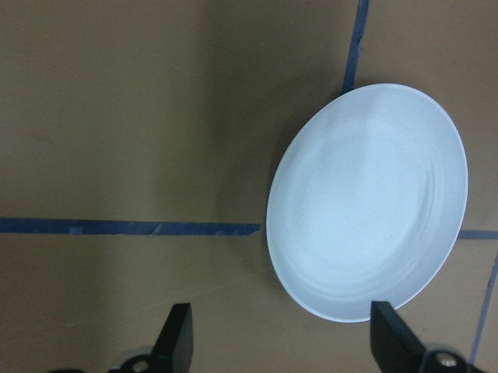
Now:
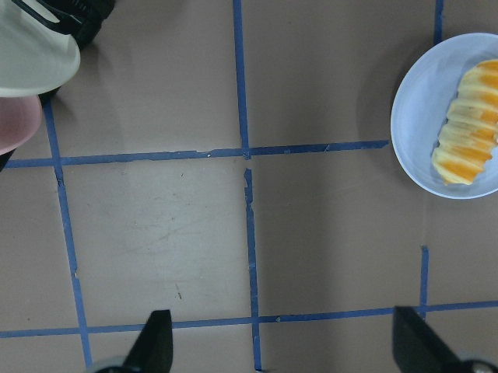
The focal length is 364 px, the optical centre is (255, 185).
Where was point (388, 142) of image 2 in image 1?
[260, 228]
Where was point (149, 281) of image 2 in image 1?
out of view
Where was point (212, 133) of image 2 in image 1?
out of view
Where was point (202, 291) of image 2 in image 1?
out of view
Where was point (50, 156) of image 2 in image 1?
out of view
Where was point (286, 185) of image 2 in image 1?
[72, 292]
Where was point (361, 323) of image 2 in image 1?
out of view
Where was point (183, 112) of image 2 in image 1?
out of view
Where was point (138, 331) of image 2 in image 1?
out of view
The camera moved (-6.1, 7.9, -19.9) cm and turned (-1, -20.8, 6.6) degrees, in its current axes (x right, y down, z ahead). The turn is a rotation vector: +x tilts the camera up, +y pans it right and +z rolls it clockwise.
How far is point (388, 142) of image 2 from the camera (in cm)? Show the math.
In image 1: (260, 228)
Lens distortion: small
Without the rotation = (260, 228) rotated by (1, 20.8, -6.6) degrees = (404, 216)
Disparity in y = 216 - 142 = 74 px
Pixels from centre = 216 - 185 = 31 px
Depth = (focal length * move down - pixels from centre * move ahead) / disparity = (364 * 7.9 - 31 * (-19.9)) / 74 = (2875.6 - (-616.9)) / 74 = 3492.5 / 74 = 47.2 cm
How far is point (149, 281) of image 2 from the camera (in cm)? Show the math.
In image 1: out of view, so can't triangulate
Depth ~ 50.4 cm
